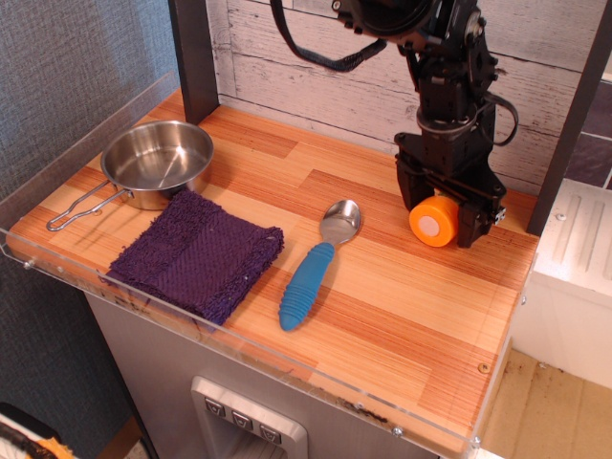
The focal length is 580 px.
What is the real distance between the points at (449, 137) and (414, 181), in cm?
8.0
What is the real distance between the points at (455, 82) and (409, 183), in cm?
11.7
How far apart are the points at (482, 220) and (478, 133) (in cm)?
6.3
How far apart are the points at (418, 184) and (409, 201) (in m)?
0.017
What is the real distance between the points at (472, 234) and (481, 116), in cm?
8.8
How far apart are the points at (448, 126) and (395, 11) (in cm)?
14.0
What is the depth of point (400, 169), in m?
0.461
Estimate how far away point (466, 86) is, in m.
0.370
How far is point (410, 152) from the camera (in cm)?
44.5
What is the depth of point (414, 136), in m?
0.454
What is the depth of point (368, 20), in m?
0.287
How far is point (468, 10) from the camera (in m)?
0.320
